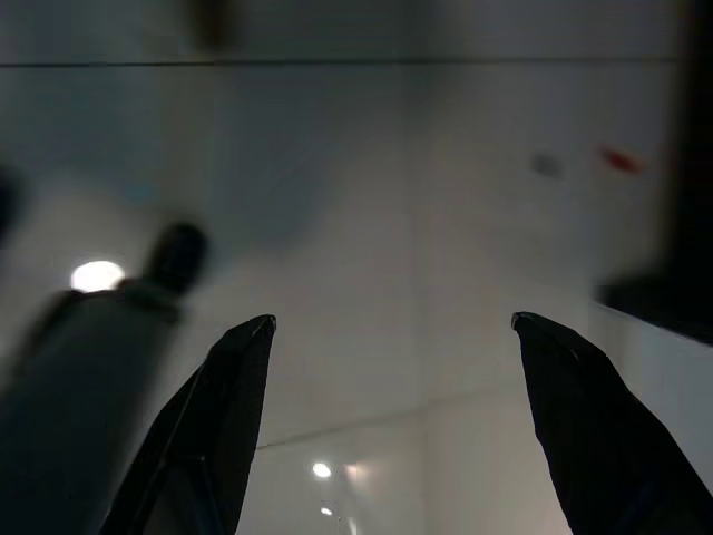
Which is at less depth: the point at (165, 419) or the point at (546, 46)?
The point at (165, 419).

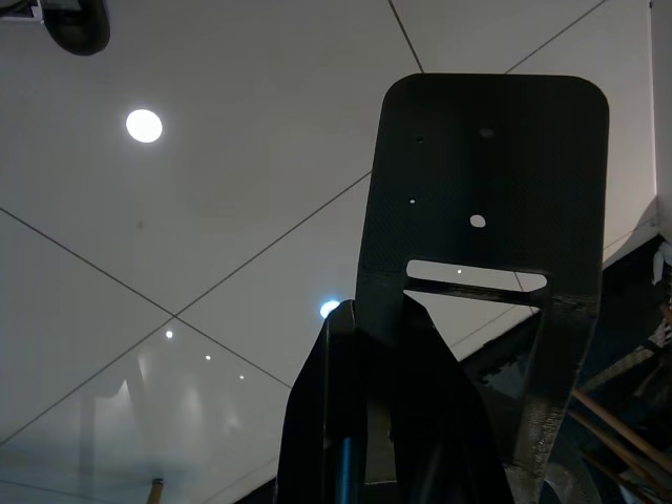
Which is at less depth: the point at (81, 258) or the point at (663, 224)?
The point at (81, 258).

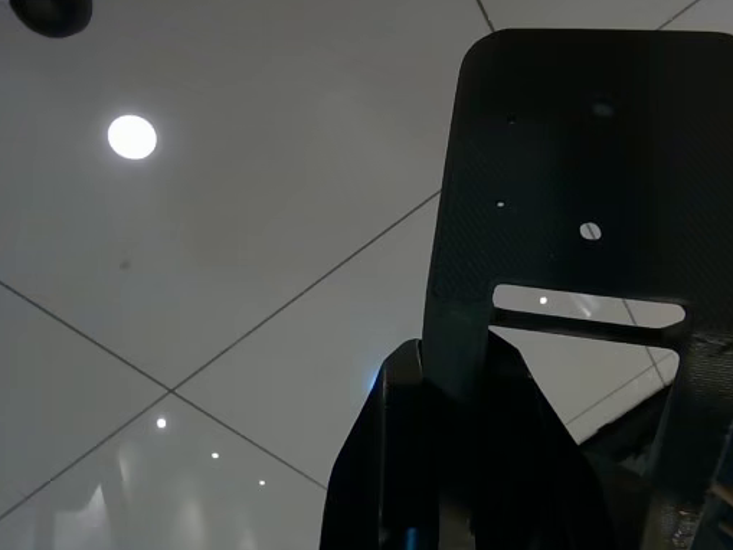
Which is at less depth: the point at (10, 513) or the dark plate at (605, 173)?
The dark plate at (605, 173).

